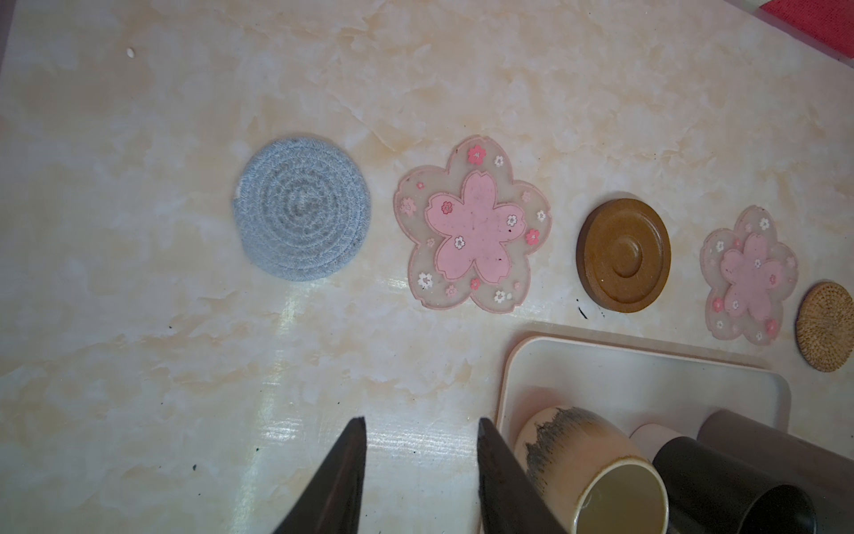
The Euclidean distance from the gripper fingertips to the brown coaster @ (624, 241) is three hundred seven millimetres.
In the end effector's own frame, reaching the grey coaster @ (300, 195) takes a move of ninety-four millimetres to the left, twenty-five millimetres up and one hundred seventy-six millimetres forward.
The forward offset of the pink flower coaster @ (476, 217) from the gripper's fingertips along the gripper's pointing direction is two hundred three millimetres.
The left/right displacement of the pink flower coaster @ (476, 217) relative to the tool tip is fifty-three millimetres to the right.
